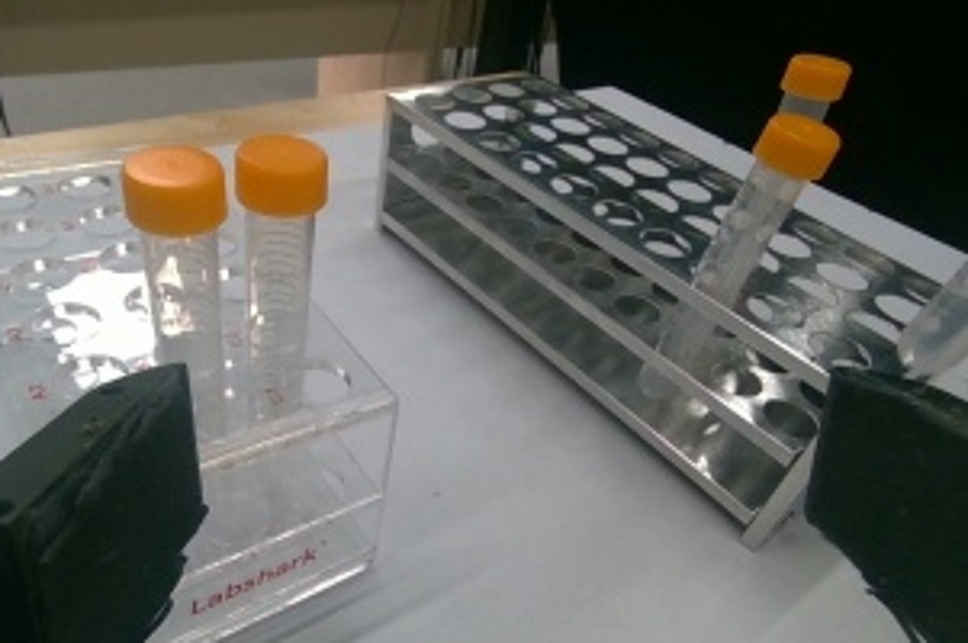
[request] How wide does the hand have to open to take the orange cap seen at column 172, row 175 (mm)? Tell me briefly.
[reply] I'd estimate 19 millimeters.
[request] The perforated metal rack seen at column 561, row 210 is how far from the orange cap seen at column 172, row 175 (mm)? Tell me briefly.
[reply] Estimated: 164 millimeters.
